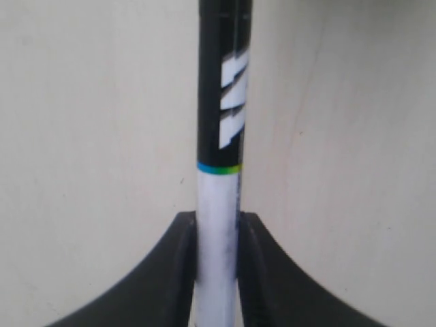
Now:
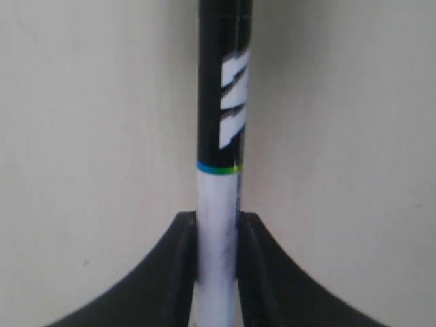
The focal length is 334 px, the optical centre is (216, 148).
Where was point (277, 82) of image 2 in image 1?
[392, 26]
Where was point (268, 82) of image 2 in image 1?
[382, 25]
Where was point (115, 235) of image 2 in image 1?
hidden
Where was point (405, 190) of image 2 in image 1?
out of view
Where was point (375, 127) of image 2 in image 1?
out of view
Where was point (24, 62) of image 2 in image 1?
out of view
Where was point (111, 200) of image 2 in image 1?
hidden
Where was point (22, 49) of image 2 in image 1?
out of view
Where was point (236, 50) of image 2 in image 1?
moved
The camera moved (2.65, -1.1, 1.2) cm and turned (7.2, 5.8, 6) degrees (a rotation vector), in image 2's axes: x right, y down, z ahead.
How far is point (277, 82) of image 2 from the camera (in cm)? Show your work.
In image 1: (392, 26)
Lens distortion: small
With the camera's turn undone = (392, 26) rotated by (-7.2, -5.8, -6) degrees = (335, 61)
Shift in x = 335 − 277 = 58 px
Pixels from centre = 335 − 216 = 119 px
Depth = (focal length × move right − pixels from centre × move ahead) / shift = (334 × 2.65 − 119 × 1.2) / 58 = (885.1 − 142.8) / 58 = 742.3 / 58 = 12.8 cm
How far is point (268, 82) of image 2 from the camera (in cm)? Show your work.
In image 1: (382, 25)
Lens distortion: small
With the camera's turn undone = (382, 25) rotated by (-7.2, -5.8, -6) degrees = (326, 61)
Shift in x = 326 − 268 = 58 px
Pixels from centre = 326 − 216 = 110 px
Depth = (focal length × move right − pixels from centre × move ahead) / shift = (334 × 2.65 − 110 × 1.2) / 58 = (885.1 − 132) / 58 = 753.1 / 58 = 13.0 cm
